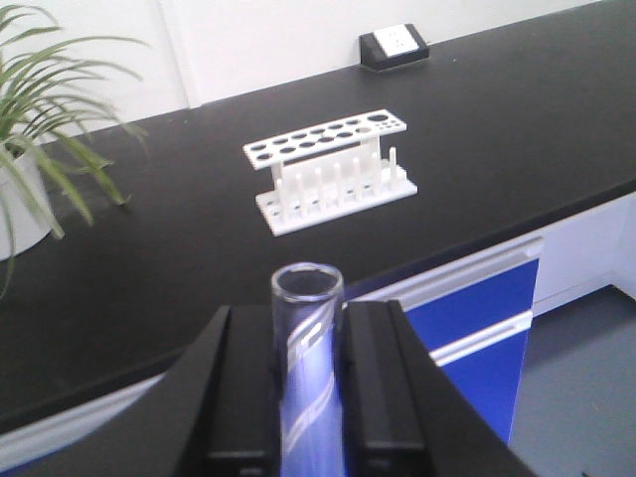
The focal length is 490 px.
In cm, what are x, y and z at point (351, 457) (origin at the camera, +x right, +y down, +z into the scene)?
(0.7, 3.9, 8.0)

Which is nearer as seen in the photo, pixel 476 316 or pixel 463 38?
pixel 476 316

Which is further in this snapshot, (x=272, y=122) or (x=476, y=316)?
(x=272, y=122)

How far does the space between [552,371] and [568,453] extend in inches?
9.55

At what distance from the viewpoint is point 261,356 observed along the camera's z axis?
0.313ft

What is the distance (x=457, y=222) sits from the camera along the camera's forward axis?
0.624m

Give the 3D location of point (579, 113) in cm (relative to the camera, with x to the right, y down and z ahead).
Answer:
(46.2, -17.3, 83.7)

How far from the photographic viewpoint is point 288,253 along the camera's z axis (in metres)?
0.615

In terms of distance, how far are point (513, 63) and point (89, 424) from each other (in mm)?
1052

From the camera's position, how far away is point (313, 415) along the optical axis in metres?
0.103

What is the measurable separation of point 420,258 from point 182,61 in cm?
74.4

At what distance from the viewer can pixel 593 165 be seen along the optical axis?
0.695 metres

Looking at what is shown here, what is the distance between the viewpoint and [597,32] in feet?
3.930

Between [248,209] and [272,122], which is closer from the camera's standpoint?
[248,209]

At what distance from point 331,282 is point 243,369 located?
0.085 feet

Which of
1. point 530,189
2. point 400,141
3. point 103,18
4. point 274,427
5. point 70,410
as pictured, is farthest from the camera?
point 103,18

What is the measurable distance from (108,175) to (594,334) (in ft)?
4.576

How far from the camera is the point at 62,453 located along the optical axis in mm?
66

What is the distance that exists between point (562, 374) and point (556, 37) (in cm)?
88.8

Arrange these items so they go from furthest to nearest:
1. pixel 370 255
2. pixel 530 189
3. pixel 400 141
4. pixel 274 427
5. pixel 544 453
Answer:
pixel 544 453
pixel 400 141
pixel 530 189
pixel 370 255
pixel 274 427

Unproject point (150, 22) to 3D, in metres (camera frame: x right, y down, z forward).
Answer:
(-0.321, -0.397, 1.013)

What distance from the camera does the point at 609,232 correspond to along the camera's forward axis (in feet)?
4.708

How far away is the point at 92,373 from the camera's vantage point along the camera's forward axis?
1.619 feet
